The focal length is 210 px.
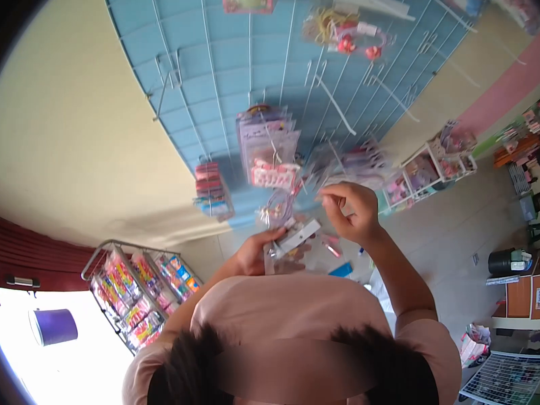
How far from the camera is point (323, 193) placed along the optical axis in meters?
0.269

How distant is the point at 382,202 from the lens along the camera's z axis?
1305mm

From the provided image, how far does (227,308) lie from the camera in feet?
0.690

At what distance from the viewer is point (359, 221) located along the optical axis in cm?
26.6

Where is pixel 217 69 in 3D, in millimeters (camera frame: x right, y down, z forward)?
(-87, -209, 271)

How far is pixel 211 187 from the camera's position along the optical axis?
47.9cm

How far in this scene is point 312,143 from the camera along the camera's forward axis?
56.3cm

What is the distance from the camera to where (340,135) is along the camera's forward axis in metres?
0.556

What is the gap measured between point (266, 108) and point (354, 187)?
22.3cm

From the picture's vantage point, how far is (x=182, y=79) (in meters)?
0.261

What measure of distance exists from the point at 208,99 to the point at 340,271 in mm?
1275

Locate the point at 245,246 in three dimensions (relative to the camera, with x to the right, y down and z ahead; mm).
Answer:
(-46, 81, 374)

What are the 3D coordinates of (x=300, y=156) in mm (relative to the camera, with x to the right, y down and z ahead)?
(80, -123, 540)

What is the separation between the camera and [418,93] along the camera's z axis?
1.317ft

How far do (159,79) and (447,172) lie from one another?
106.1 centimetres

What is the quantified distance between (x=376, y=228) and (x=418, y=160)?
0.914 meters

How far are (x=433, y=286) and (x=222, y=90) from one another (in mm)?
1740

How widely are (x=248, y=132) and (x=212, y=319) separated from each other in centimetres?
29.4
